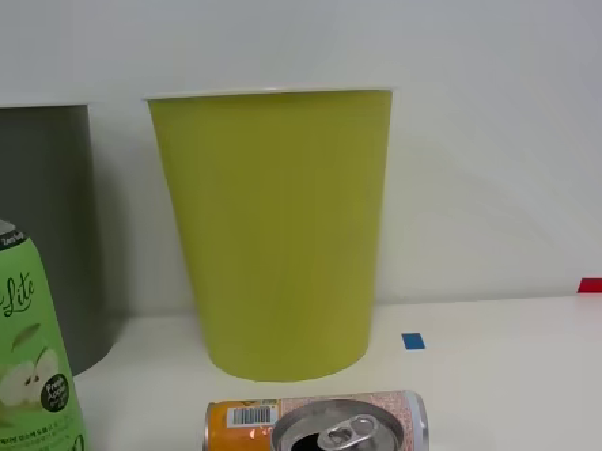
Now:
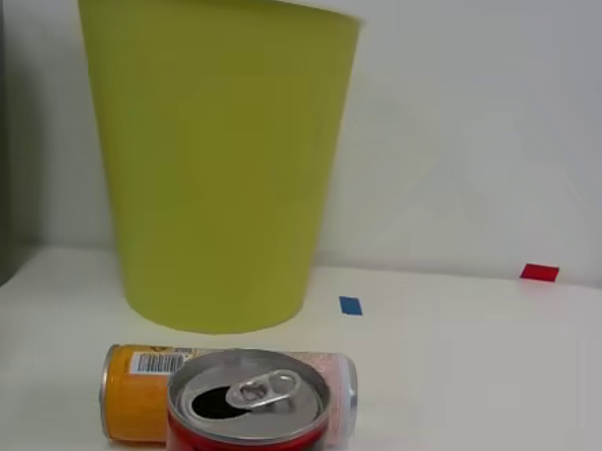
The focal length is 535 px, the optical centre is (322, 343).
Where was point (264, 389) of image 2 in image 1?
[348, 432]
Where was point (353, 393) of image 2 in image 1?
[424, 425]
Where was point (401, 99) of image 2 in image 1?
[438, 144]
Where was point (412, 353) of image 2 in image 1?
[477, 381]
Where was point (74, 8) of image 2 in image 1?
[143, 114]
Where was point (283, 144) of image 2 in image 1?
[335, 208]
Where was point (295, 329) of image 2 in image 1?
[364, 369]
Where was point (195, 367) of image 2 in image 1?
[288, 419]
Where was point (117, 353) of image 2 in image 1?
[214, 410]
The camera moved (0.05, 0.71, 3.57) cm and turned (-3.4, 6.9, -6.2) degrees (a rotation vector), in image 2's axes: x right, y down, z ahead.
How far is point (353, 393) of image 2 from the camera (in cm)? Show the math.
Match in image 1: (424, 425)
Lens distortion: small
Without the rotation = (424, 425) rotated by (3.4, -6.9, 6.2) degrees = (351, 399)
Parallax in y = 399 - 393 = 6 px, too small to triangulate
Depth ≈ 29.0 cm
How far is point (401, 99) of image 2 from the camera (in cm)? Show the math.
Match in image 1: (438, 144)
Lens distortion: small
Without the rotation = (438, 144) rotated by (3.4, -6.9, 6.2) degrees = (396, 122)
Parallax in y = 122 - 99 = 23 px
Pixels from centre = 122 - 343 = -221 px
Depth = (focal length · move down - pixels from centre · move ahead) / parallax = (535 · 0.71 - (-221) · 3.57) / 23 = (379.85 - (-788.97)) / 23 = 1168.82 / 23 = 50.8 cm
